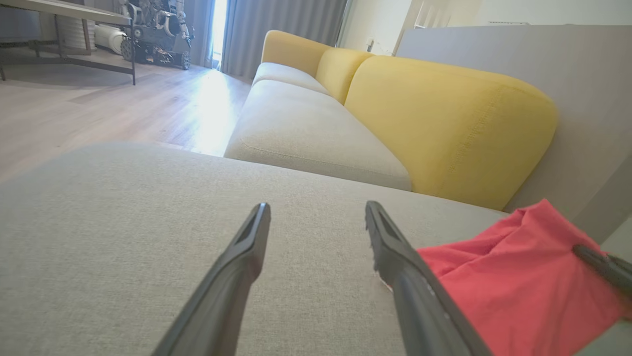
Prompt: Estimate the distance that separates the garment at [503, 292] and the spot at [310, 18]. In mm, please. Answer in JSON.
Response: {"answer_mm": 3820}

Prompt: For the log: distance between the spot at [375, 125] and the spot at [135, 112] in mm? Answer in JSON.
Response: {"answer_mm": 1386}

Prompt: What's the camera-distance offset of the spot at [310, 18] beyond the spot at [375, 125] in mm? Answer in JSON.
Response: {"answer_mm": 2053}

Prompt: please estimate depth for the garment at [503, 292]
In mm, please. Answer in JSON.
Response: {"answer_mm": 229}

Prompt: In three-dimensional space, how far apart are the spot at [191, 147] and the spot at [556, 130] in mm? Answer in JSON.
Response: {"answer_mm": 1460}

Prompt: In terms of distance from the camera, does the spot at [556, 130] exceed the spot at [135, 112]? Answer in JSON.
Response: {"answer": false}

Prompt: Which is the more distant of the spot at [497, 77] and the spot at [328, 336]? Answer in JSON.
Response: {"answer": "spot at [497, 77]"}

